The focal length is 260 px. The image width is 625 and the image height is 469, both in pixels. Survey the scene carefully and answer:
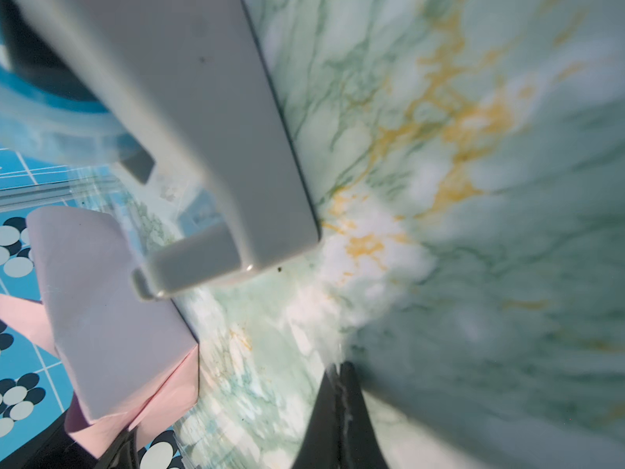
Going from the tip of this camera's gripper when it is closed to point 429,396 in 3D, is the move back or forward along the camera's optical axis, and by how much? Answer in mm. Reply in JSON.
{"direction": "back", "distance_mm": 22}

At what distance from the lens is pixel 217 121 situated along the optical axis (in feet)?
0.223

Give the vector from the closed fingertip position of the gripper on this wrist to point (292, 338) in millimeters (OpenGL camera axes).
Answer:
(-16, 4, -25)

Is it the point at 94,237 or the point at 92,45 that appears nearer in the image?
the point at 92,45

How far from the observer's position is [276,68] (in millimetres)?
75

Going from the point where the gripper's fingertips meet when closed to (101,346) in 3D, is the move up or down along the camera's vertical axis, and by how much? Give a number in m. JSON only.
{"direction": "down", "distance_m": 0.035}

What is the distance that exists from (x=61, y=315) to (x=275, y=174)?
10.36 inches

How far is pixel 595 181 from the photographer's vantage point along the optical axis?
36 mm

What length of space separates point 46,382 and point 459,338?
997 millimetres

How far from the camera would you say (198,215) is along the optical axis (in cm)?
7.8

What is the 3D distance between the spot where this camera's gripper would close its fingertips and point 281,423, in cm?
9.5

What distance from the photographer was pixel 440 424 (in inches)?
2.88

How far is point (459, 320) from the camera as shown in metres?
0.059

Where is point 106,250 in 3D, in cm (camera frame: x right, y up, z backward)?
(-20.9, -1.5, -28.9)

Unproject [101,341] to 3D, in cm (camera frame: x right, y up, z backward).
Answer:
(-16.9, -8.1, -23.0)

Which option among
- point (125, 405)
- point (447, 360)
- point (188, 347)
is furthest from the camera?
point (188, 347)

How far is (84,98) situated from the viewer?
6.6cm

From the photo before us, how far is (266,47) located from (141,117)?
0.038m

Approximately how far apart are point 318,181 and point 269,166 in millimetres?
14

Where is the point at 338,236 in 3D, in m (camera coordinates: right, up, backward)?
(0.009, 0.000, -0.079)

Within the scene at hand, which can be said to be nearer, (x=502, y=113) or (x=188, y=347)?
(x=502, y=113)

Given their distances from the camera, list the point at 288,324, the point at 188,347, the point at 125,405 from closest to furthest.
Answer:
the point at 288,324, the point at 125,405, the point at 188,347

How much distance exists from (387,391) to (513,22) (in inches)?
3.66

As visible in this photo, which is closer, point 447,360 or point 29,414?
point 447,360

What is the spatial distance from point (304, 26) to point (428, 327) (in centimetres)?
7.9

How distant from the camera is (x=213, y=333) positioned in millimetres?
211

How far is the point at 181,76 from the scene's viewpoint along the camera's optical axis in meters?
0.064
